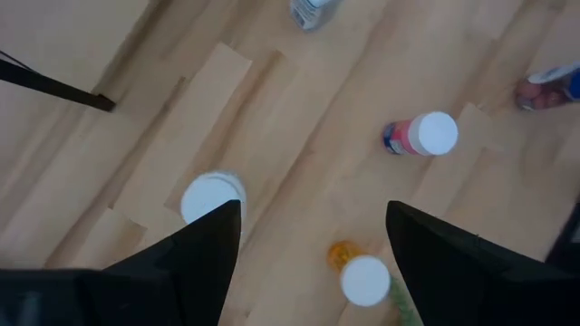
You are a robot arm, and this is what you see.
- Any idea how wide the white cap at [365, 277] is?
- 2 inches
